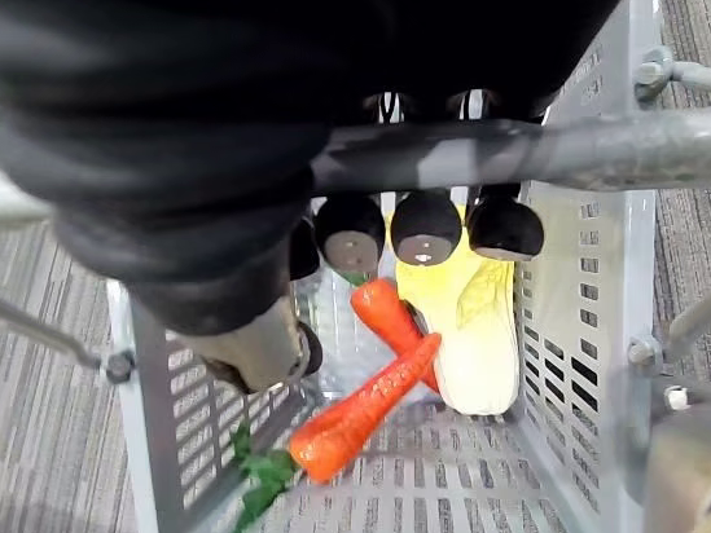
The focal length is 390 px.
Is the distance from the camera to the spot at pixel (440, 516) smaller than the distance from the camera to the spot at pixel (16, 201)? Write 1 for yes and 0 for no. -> 0
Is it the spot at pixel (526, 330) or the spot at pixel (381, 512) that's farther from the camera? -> the spot at pixel (526, 330)
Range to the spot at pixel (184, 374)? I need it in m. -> around 0.247 m
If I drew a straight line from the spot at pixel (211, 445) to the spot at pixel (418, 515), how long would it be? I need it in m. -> around 0.144 m
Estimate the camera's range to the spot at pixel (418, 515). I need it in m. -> around 0.246 m
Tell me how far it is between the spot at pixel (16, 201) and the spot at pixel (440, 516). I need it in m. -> around 0.265 m
